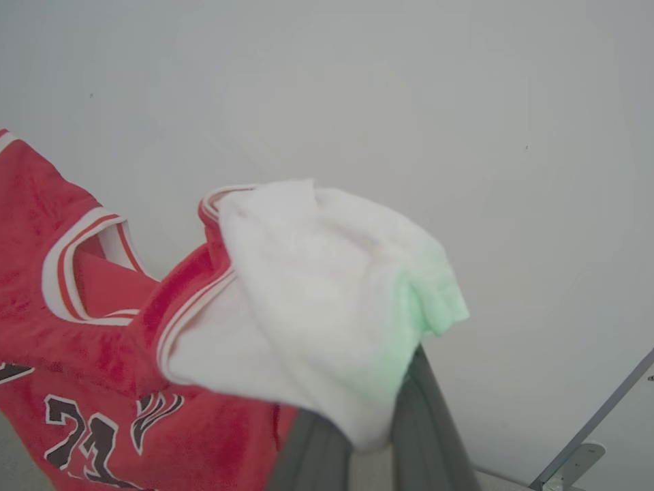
Q: Report the depth value at the surface at (473,141).
Options: 32.9 centimetres | 15.7 centimetres
A: 32.9 centimetres
Q: Find the depth of the surface at (326,168).
Options: 109.4 centimetres | 39.1 centimetres | 65.4 centimetres
A: 39.1 centimetres
Q: Compute the depth of the surface at (595,170) in camera coordinates.
Options: 2.9 centimetres | 30.3 centimetres | 13.8 centimetres | 6.3 centimetres
A: 30.3 centimetres
Q: how far is it the surface at (595,170) to the surface at (306,54)
Options: 6.0 centimetres | 31.1 centimetres | 10.3 centimetres | 17.9 centimetres
A: 31.1 centimetres
Q: For the log: distance between the surface at (325,117) and the surface at (528,347)?
Options: 38.8 centimetres | 104.6 centimetres | 23.7 centimetres | 63.7 centimetres
A: 38.8 centimetres
Q: Which is farther away in this picture, the surface at (306,54) or the surface at (528,347)?
Options: the surface at (528,347) | the surface at (306,54)
A: the surface at (528,347)
Q: Please give distance of the surface at (520,219) from the surface at (326,168).
Options: 45.9 centimetres | 5.2 centimetres | 10.7 centimetres | 22.2 centimetres
A: 22.2 centimetres
